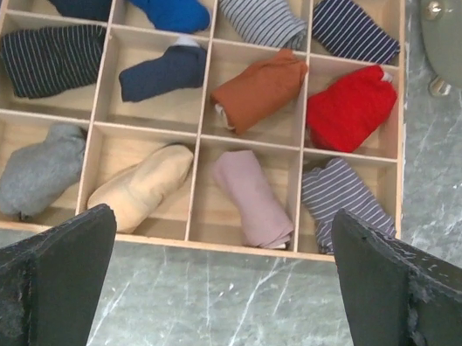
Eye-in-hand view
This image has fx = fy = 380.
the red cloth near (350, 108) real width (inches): 2.8
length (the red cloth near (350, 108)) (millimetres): 110
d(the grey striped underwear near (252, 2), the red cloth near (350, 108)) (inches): 6.4
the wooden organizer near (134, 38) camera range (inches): 16.4
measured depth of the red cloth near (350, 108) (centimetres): 41.5
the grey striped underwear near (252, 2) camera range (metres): 0.421
